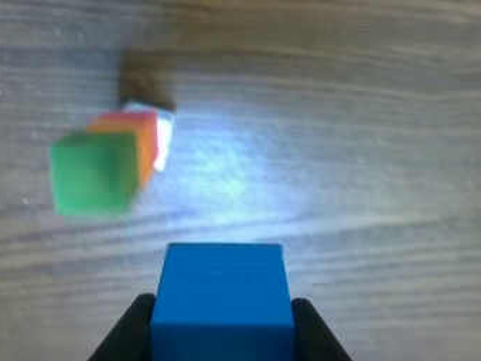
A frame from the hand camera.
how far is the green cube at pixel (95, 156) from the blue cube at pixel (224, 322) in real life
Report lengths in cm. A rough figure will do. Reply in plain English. The straight-line distance between the blue cube at pixel (224, 322) and the green cube at pixel (95, 156) is 10 cm.
